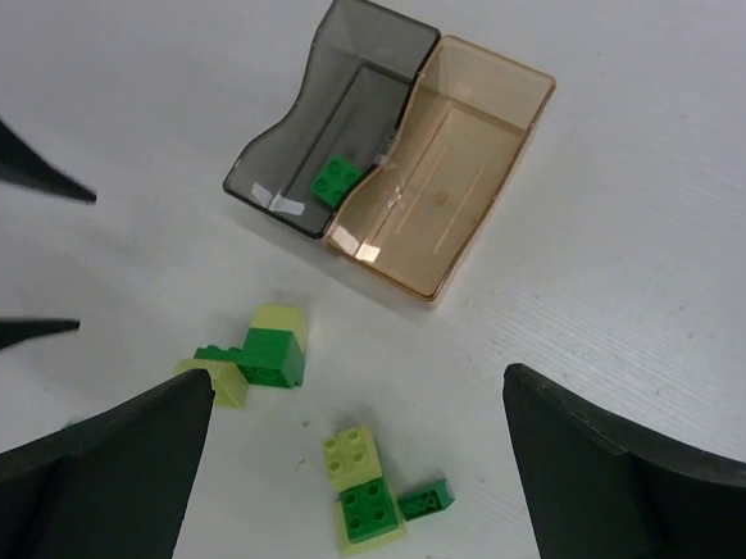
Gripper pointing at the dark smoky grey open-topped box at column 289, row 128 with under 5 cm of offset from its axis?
No.
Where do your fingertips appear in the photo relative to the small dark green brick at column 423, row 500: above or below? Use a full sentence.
The fingertips appear above the small dark green brick at column 423, row 500 in the photo.
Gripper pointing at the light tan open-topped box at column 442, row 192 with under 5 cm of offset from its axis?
No.
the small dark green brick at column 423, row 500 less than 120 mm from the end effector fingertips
No.
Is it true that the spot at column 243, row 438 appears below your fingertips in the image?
Yes.
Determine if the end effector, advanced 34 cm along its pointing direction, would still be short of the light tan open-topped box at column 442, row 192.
No.
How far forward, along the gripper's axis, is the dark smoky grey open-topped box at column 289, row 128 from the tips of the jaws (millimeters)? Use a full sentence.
The gripper's remaining advance to be level with the dark smoky grey open-topped box at column 289, row 128 is 255 mm.
